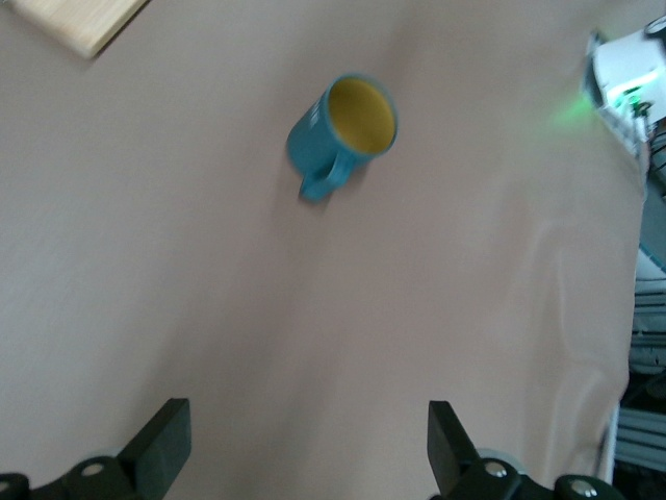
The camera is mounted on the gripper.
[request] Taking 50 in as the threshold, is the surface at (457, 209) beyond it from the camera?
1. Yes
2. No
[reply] 2.
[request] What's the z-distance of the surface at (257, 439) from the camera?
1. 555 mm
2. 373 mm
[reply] 2.
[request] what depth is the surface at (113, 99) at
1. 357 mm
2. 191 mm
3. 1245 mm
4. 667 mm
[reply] 1.
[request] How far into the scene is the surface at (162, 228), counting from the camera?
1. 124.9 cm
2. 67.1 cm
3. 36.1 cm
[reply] 3.
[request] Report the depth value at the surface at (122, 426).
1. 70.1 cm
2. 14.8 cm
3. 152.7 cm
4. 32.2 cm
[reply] 4.
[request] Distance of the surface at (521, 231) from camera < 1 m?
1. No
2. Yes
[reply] 2.
